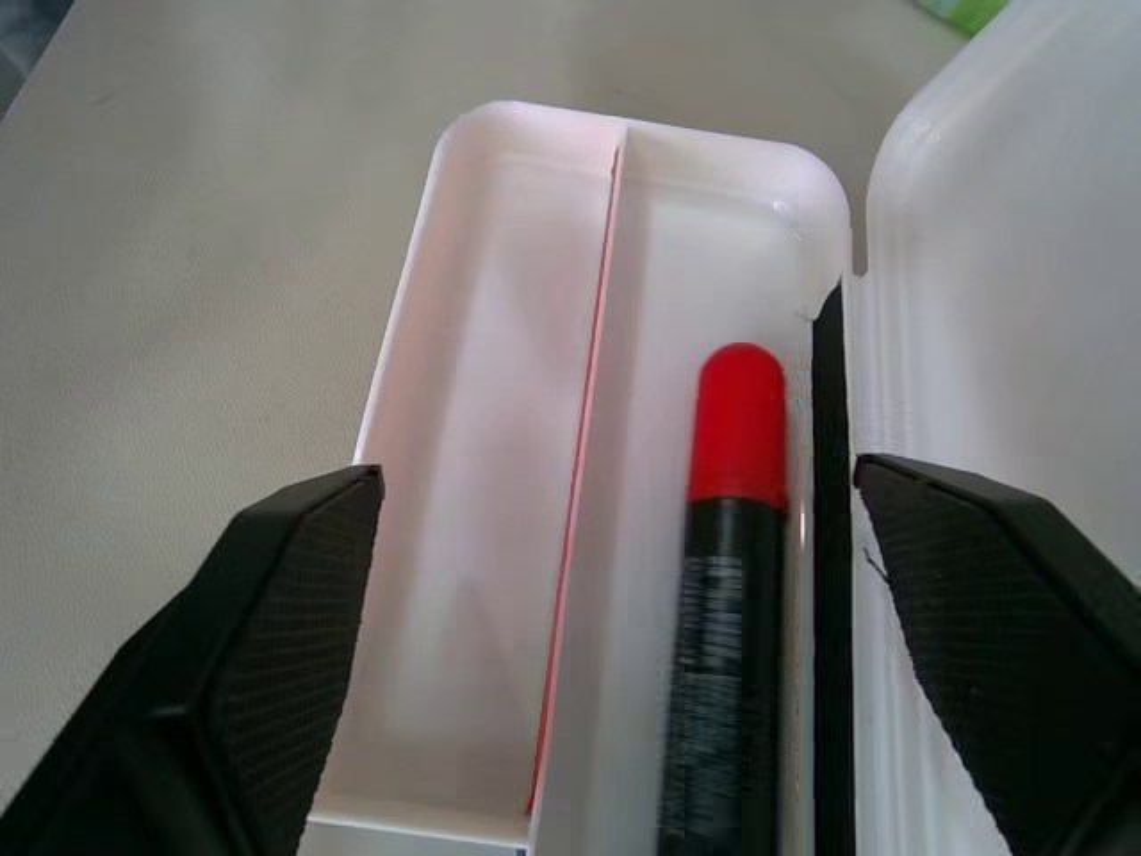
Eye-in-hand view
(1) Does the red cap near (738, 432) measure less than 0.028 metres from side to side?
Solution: Yes.
